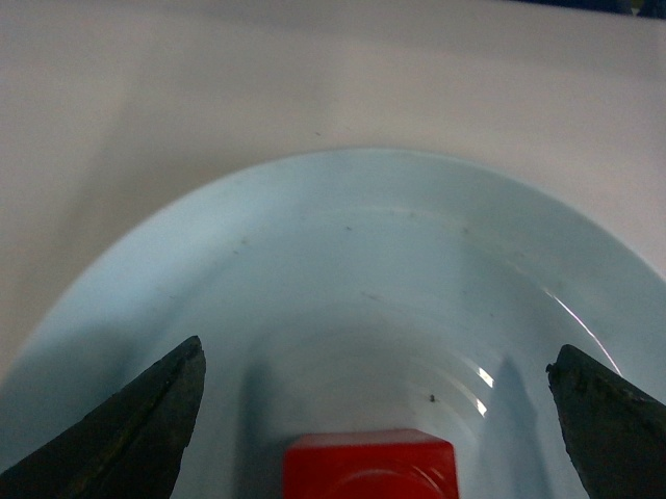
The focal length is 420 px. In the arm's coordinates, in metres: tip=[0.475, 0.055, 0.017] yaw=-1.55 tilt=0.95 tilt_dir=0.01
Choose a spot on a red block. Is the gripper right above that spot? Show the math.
Red block: at (372, 466)
Spot straight below the gripper: (374, 362)
Offset right in the picture ≈ -0.003 m
Offset up in the picture ≈ -0.025 m
Picture right, in the arm's axes = (cos(yaw), sin(yaw)) = (cos(-1.55), sin(-1.55)) = (0.021, -1.000)
Picture up, in the arm's axes = (-sin(yaw), cos(yaw)) = (1.000, 0.021)
Move = offset right × picture right + offset up × picture up = -0.003 × (0.021, -1.000) + (-0.025) × (1.000, 0.021) = (-0.025, 0.002) m
New position = tip + move = (0.475, 0.055) + (-0.025, 0.002) = (0.450, 0.057) m
Distance to move = √((-0.025)² + 0.002²) = 0.025 m
Lined up (within 0.02 m)? 0.025 ≥ 0.02, so no
